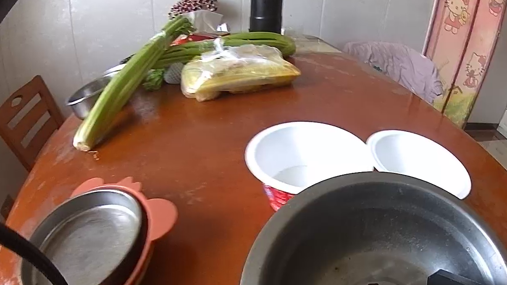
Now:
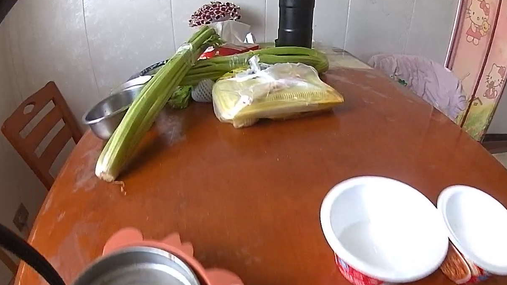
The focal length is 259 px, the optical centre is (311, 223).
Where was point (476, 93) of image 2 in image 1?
[456, 82]
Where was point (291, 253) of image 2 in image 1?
[229, 193]
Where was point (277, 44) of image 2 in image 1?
[249, 31]
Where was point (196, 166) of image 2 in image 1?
[160, 133]
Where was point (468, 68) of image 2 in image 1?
[447, 56]
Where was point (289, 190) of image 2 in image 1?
[237, 145]
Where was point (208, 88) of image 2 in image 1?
[179, 70]
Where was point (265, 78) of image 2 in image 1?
[228, 57]
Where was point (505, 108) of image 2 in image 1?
[486, 96]
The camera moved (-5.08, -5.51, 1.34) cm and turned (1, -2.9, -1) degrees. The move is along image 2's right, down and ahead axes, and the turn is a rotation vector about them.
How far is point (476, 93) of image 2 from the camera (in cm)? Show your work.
In image 1: (456, 82)
Lens distortion: too large to triangulate
Estimated depth ≈ 155.0 cm
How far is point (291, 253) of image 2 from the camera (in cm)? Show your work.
In image 1: (229, 193)
Lens distortion: small
Corrected for the turn = (229, 193) rotated by (-1, 2.9, 1) degrees = (244, 197)
Disparity in y = 197 - 253 = -56 px
Pixels from centre = 197 - 223 = -26 px
Depth = (focal length × move down - pixels from centre × move ahead) / disparity = (259 × (-5.51) - (-26) × 1.34) / (-56) = (-1427.09 - (-34.84)) / (-56) = -1392.25 / (-56) = 24.9 cm
